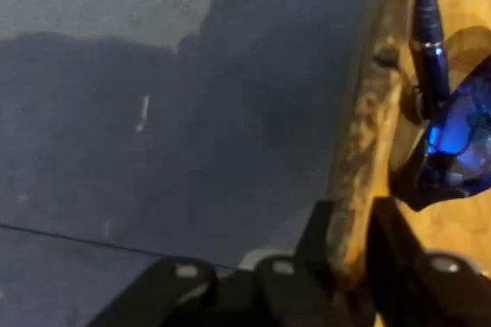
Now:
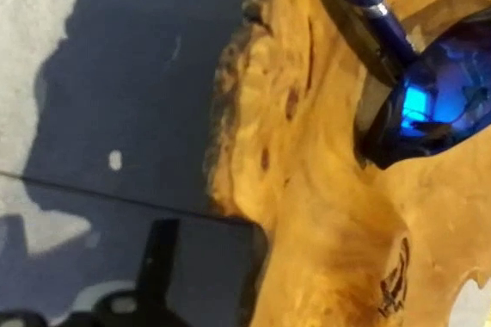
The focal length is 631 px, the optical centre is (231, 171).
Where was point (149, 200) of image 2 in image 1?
[54, 231]
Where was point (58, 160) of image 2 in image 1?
out of view
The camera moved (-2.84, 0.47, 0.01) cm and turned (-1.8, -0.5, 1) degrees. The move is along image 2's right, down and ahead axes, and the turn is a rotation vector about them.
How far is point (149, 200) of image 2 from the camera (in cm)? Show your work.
In image 1: (54, 231)
Lens distortion: small
Corrected for the turn = (54, 231) rotated by (1.8, 0.5, -1) degrees = (61, 214)
Shift in x = 61 - 149 = -88 px
Pixels from centre = 61 - 231 = -170 px
Depth = (focal length * move right - pixels from centre * move ahead) / shift = (631 * (-2.84) - (-170) * 0.01) / (-88) = (-1792.04 - (-1.7)) / (-88) = -1790.34 / (-88) = 20.3 cm
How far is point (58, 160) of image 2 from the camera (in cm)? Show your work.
In image 1: out of view, so can't triangulate
Depth by eye ~ 17.9 cm
